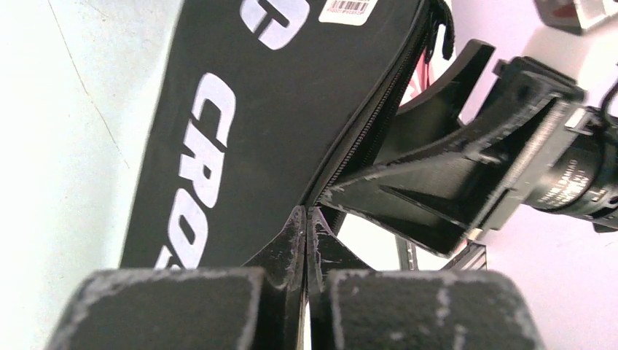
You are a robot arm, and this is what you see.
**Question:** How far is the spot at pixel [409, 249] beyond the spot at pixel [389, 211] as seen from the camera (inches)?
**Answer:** 14.9 inches

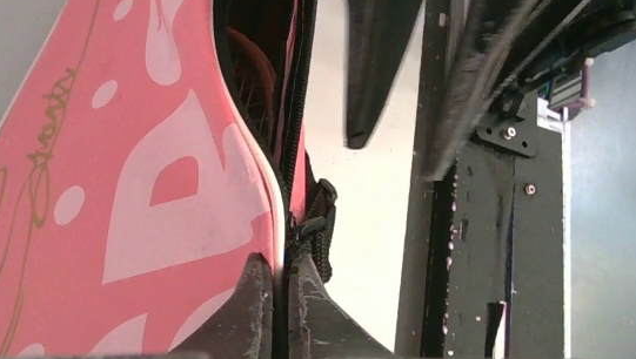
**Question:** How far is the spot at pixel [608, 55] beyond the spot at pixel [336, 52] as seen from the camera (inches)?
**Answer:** 5.7 inches

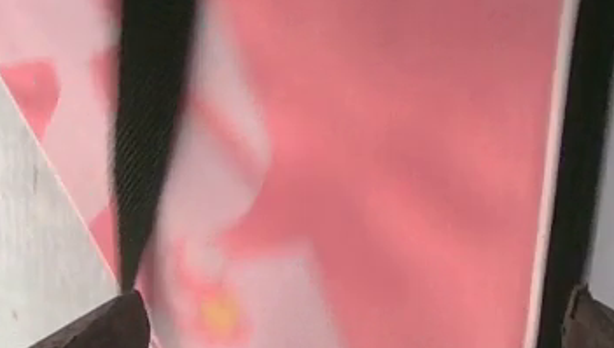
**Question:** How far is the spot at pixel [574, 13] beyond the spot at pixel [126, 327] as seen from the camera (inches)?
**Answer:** 3.3 inches

